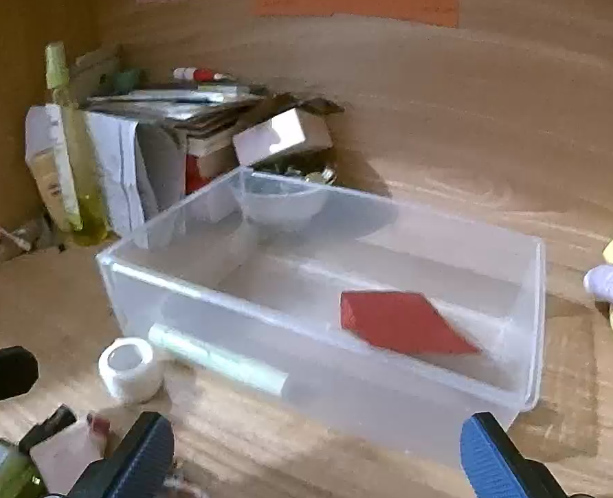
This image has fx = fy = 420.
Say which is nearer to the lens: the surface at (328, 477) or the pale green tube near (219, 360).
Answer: The surface at (328, 477)
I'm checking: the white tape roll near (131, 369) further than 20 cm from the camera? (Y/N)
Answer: Y
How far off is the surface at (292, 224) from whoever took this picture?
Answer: 37.0 cm
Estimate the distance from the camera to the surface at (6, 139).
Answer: 42.1 cm
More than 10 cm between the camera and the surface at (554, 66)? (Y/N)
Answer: Y
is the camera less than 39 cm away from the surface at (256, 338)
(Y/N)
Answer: Y
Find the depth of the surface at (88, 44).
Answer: 49.2 cm
